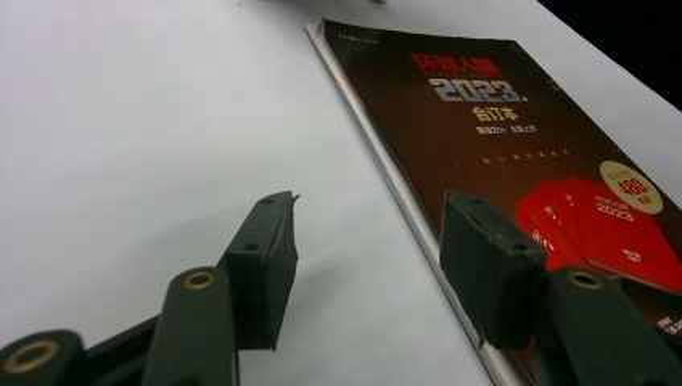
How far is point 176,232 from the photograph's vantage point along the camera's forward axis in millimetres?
127

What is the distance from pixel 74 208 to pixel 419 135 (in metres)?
0.159

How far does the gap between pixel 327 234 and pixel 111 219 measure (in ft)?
0.261

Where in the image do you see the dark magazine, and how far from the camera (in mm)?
(515, 137), 225 mm

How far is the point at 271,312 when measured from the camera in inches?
2.90

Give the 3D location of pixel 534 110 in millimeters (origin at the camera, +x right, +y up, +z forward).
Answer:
(143, 61, 256)

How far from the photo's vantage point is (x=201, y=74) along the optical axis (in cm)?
17.9

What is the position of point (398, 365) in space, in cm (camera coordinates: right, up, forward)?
(2.0, -6.1, 12.4)

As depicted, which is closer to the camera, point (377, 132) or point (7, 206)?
point (7, 206)

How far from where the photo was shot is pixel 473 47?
11.36 inches

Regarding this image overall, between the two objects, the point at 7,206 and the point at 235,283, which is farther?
the point at 7,206

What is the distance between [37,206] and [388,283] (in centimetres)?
12.9

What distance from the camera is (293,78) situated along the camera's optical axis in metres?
0.201

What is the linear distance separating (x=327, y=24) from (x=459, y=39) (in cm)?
12.2

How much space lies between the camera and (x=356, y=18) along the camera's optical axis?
26.6cm

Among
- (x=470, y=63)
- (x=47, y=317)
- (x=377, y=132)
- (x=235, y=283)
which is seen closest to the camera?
(x=235, y=283)

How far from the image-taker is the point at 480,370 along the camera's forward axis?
0.431 ft

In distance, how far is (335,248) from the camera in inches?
5.66
